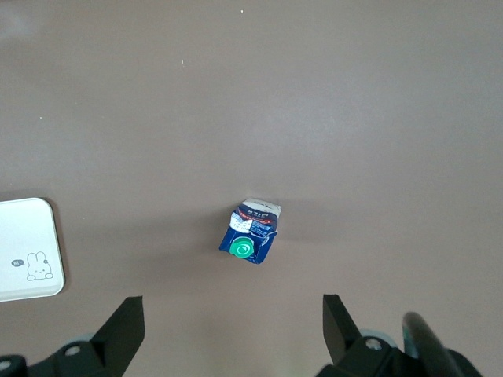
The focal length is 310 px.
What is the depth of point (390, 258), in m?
0.65
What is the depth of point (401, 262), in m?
0.65
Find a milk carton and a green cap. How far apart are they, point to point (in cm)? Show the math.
Milk carton: at (250, 235), depth ≈ 44.9 cm
Green cap: at (241, 247), depth ≈ 44.8 cm
Offset across the image ≈ 2.2 cm
Depth offset = 44.9 - 44.8 = 0.1 cm
Total distance = √(offset across the image² + depth offset²) = √(2.2² + 0.1²) = 2.2 cm
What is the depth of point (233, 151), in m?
0.64
